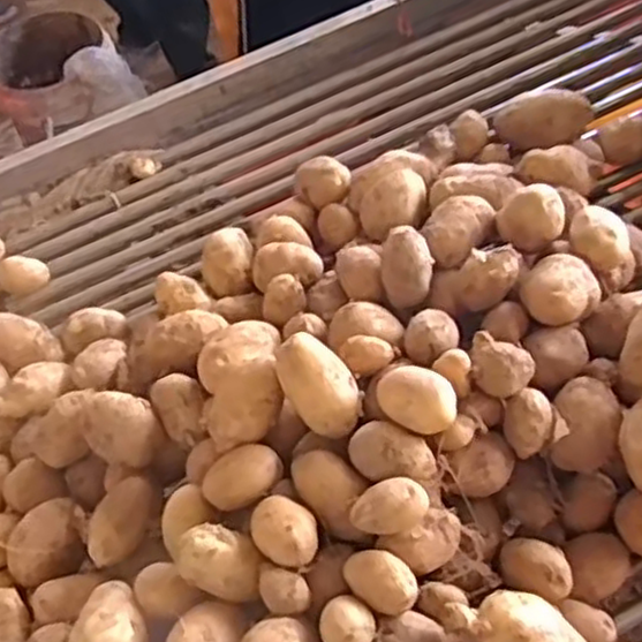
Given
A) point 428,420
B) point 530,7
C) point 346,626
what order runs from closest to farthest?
1. point 346,626
2. point 428,420
3. point 530,7

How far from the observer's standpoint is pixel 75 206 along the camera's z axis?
1.066 m

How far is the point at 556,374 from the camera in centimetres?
73.3

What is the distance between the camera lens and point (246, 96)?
114.5cm

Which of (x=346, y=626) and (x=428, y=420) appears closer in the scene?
(x=346, y=626)

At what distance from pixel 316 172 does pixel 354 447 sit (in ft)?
1.374

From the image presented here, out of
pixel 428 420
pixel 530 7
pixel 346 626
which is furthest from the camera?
pixel 530 7

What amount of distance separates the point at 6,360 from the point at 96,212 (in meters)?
0.254

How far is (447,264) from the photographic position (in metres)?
0.808

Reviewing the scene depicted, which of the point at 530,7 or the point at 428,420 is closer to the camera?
the point at 428,420

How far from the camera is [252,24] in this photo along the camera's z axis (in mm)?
1718

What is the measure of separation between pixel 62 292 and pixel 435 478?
0.548 metres

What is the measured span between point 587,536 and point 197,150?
72.9 centimetres

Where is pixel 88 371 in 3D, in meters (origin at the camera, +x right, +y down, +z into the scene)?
(-0.242, 0.055, 0.860)

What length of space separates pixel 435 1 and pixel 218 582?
89.1 cm

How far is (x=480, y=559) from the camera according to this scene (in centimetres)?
66.4

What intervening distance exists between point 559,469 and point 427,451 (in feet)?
0.439

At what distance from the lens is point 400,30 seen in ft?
3.910

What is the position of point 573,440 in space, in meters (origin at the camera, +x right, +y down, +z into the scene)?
(0.212, 0.102, 0.691)

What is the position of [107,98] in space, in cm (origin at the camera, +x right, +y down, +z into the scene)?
(-52.1, -53.6, 207.3)

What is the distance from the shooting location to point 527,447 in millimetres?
691

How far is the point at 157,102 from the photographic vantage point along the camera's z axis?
3.649 ft
